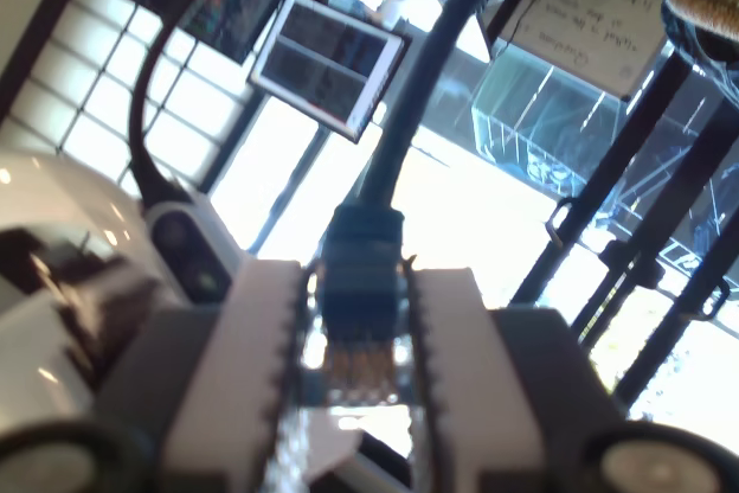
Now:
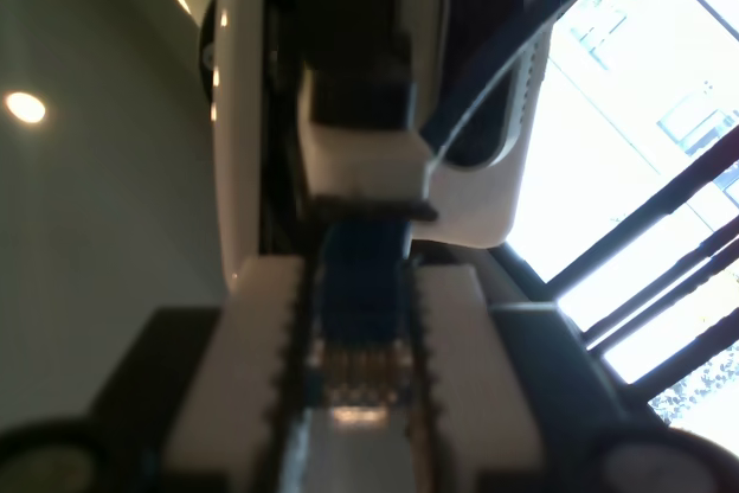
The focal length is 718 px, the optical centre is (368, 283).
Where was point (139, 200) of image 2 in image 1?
out of view
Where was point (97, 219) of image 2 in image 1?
out of view
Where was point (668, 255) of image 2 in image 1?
hidden
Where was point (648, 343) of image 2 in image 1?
hidden
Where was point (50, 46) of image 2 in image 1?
out of view
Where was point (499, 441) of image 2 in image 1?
on the gripper
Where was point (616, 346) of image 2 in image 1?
out of view
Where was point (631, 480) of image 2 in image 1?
on the gripper
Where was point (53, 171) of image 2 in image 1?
out of view
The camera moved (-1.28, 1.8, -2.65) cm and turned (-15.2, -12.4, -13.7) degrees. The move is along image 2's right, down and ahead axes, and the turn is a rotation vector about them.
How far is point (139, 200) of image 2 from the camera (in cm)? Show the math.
Match in image 1: out of view, so can't triangulate
Depth ~ 220.6 cm
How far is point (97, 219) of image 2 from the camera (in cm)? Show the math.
Match in image 1: out of view, so can't triangulate
Depth ~ 212.6 cm
